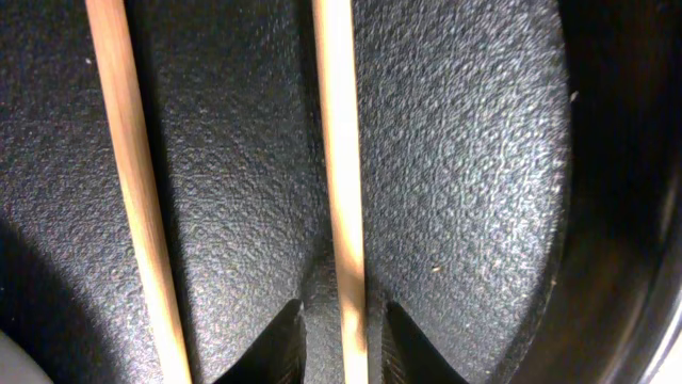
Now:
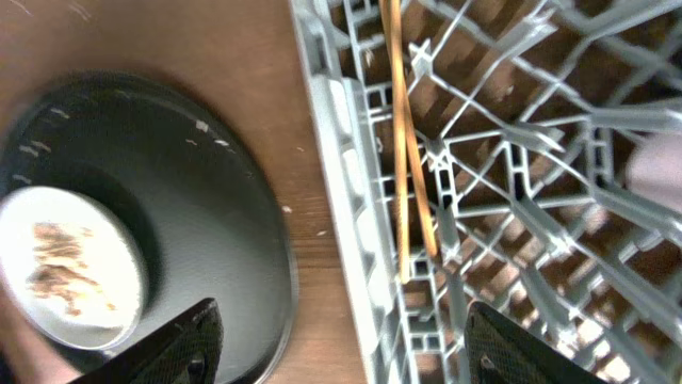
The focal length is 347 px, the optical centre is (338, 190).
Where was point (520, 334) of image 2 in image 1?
on the gripper
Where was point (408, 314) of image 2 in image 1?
out of view
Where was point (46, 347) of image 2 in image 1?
out of view
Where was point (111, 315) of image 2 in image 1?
out of view
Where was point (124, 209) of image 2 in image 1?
out of view
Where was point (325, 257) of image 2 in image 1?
out of view
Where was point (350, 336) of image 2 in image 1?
out of view
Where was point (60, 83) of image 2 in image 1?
out of view
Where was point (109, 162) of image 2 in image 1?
out of view
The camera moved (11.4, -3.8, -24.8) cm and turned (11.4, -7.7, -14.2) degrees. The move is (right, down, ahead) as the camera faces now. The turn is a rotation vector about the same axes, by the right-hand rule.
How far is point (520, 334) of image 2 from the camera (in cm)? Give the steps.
Same point in image 1: it moves with the camera, so can't triangulate
Depth by eye ≈ 7.2 cm
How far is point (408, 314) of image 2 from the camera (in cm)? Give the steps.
Same point in image 1: out of view, so can't triangulate
Depth by eye ≈ 28.6 cm
